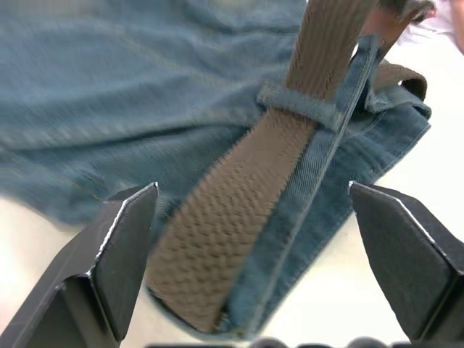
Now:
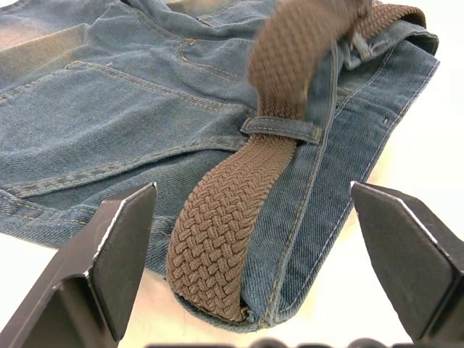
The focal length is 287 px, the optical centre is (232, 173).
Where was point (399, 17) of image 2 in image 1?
[404, 80]
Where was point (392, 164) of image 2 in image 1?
hidden
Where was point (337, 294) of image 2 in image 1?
[314, 322]
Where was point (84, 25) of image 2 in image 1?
out of view
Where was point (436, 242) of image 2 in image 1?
on the gripper
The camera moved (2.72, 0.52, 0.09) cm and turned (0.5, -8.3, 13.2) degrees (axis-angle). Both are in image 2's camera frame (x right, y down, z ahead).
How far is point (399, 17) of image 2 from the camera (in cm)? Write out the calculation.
In image 1: (404, 80)
Lens distortion: small
Without the rotation = (404, 80) rotated by (-0.5, 8.3, -13.2) degrees = (436, 28)
Parallax in x = 436 - 399 = 37 px
Pixels from centre = 436 - 232 = 204 px
Depth = (focal length * move right - pixels from centre * move ahead) / parallax = (287 * 2.72 - 204 * 0.09) / 37 = (780.64 - 18.36) / 37 = 762.28 / 37 = 20.6 cm
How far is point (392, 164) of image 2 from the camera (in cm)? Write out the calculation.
In image 1: hidden, so can't triangulate
Depth by eye ~ 18.6 cm
